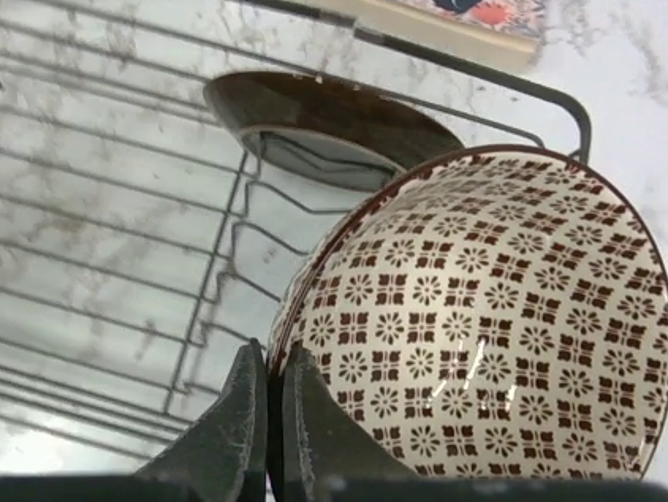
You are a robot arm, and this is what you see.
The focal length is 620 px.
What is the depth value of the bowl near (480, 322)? About 7.9 in
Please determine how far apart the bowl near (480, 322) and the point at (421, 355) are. About 0.8 in
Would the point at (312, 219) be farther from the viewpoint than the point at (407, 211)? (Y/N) Y
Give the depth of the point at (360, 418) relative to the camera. About 7.5 in
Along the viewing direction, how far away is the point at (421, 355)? About 7.9 in
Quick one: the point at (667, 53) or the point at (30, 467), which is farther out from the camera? The point at (667, 53)
